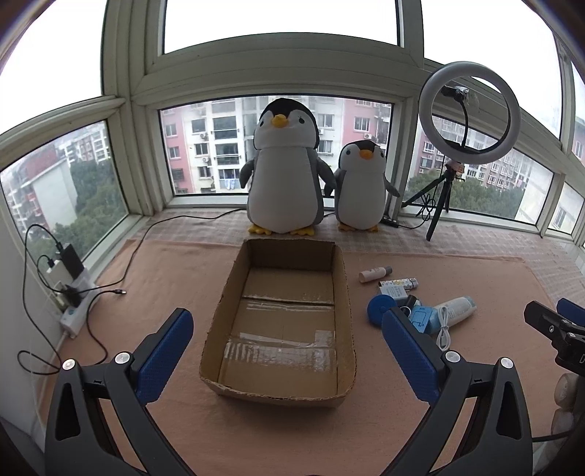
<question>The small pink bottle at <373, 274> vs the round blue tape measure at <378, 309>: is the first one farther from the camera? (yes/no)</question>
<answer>yes</answer>
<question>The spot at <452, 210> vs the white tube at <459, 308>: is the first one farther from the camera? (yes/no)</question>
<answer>yes</answer>
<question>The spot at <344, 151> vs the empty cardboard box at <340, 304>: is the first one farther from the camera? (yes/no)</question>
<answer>yes</answer>
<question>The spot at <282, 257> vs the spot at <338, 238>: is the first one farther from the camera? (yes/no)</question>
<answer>no</answer>
